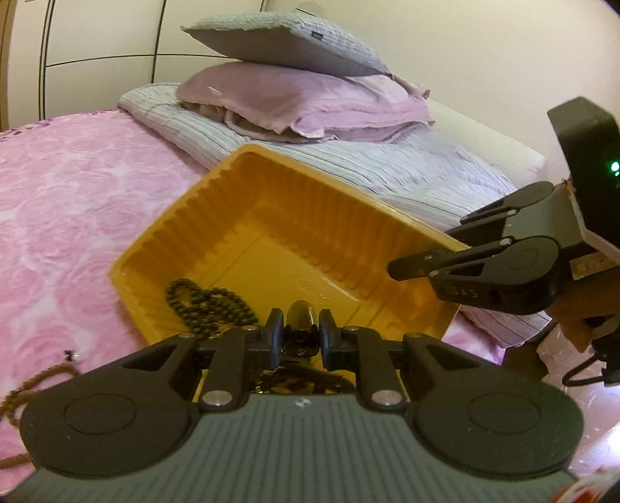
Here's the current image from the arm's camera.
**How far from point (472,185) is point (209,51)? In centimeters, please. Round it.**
roughly 233 cm

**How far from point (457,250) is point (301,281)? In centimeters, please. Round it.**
roughly 15 cm

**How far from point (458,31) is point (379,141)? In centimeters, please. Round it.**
roughly 118 cm

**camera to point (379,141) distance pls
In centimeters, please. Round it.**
Its depth is about 79 cm.

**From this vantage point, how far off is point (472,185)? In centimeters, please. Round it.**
44 cm.

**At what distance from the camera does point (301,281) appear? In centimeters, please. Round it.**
Point (301,281) sits about 28 cm away.

